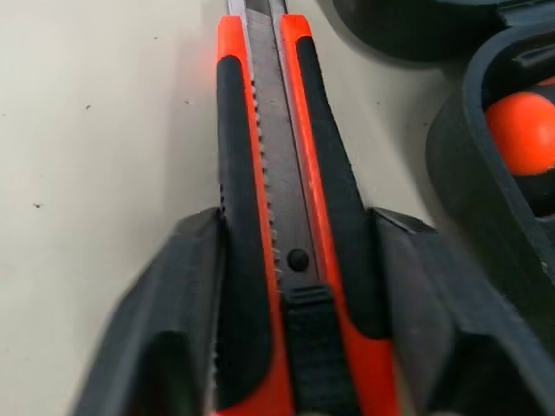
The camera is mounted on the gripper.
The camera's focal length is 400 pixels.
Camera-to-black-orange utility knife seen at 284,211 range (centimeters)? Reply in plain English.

The camera sees the black-orange utility knife seen at 284,211 at a depth of 9.0 centimetres.

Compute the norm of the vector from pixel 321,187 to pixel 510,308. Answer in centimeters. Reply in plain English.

Pixel 321,187 and pixel 510,308 sit about 4.3 centimetres from each other.

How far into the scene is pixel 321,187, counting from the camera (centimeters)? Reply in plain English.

As far as I can tell, pixel 321,187 is 9.0 centimetres from the camera.

